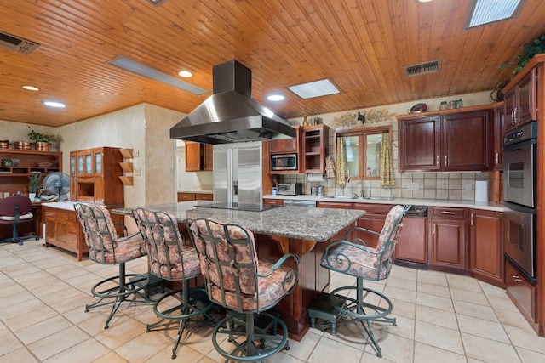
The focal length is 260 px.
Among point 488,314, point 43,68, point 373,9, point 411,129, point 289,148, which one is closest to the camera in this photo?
point 373,9

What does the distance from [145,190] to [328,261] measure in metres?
3.55

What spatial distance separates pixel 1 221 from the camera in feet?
15.6

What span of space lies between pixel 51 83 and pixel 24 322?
114 inches

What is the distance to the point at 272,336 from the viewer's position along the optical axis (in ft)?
5.82

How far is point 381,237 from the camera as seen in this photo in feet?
6.11

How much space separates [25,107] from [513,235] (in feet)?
23.8

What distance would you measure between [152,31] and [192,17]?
440 mm

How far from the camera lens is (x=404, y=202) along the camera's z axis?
3.66 metres

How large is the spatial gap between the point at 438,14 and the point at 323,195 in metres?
3.29

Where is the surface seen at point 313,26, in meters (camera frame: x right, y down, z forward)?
(0.35, -1.30, 2.19)

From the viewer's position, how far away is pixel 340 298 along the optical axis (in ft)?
7.68

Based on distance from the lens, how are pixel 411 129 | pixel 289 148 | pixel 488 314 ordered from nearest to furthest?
1. pixel 488 314
2. pixel 411 129
3. pixel 289 148

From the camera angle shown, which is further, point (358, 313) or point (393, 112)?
point (393, 112)

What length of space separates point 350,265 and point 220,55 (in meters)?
2.34

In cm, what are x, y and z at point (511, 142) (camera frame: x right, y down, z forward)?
(227, -37, 247)

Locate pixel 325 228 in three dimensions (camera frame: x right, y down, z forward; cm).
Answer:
(36, 32, 177)

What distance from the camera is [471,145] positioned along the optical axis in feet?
11.4

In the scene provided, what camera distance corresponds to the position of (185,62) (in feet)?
9.30

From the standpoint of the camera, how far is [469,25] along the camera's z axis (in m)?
2.15

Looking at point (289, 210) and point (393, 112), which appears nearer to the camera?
point (289, 210)

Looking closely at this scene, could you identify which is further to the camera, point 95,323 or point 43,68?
point 43,68

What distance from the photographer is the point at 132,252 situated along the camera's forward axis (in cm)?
241
